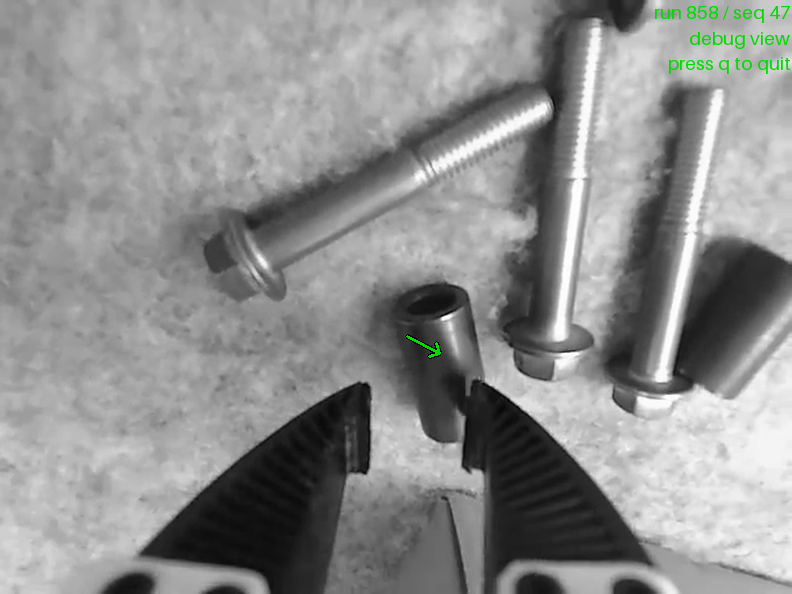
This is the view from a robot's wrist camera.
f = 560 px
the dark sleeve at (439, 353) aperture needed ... 17 mm.
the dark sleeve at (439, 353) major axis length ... 38 mm.
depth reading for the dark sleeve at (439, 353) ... 121 mm.
